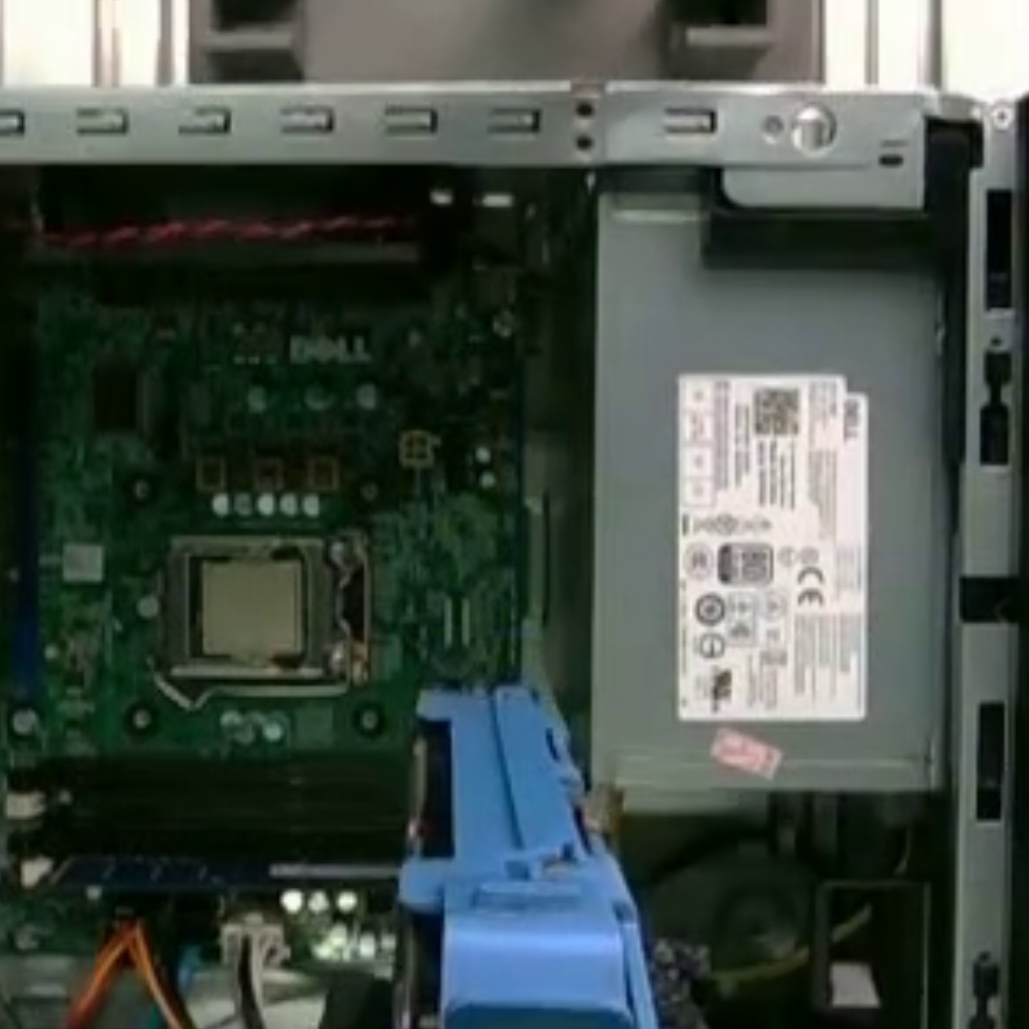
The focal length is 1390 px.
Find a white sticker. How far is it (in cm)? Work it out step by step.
Pixel: (768, 442)
Edges: (773, 376), (773, 719)
Apparent size = 719 - 376 = 343 px
Physical size ≈ 7.7 cm
Distance = focal length · physical size / apparent size = 1390 · 7.7 / 343 = 31.2 cm
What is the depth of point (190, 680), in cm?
45.1
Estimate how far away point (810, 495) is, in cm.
31.0
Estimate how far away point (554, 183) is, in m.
0.336
